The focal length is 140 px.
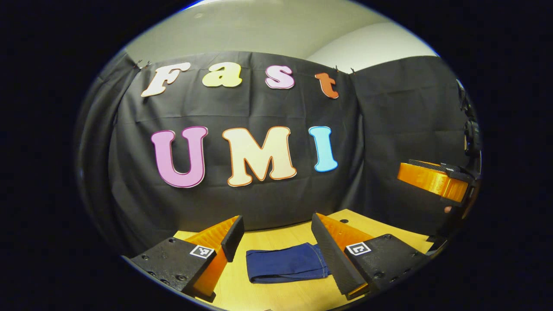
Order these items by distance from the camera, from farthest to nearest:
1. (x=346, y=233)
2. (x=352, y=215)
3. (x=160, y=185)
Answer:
1. (x=352, y=215)
2. (x=160, y=185)
3. (x=346, y=233)

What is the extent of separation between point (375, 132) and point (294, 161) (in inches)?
25.00

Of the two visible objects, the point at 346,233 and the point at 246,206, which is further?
the point at 246,206

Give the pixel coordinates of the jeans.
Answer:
[286, 263]

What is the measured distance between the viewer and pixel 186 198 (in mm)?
527

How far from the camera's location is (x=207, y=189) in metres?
0.562

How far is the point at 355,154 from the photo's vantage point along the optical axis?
2.731 ft

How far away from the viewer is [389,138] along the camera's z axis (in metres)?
0.664

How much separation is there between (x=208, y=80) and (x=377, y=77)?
1.160 metres

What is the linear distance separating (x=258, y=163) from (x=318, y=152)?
33.8cm

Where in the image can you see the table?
[285,296]

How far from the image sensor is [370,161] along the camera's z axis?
0.805 metres

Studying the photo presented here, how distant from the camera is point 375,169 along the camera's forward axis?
763 millimetres

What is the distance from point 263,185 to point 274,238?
0.307m

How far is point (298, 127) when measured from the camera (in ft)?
2.351

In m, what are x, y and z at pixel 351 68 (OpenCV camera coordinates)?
(0.636, -0.858, 0.788)

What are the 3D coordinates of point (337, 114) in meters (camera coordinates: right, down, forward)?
(0.413, -0.330, 0.822)

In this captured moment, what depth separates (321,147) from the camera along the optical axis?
74.0 cm
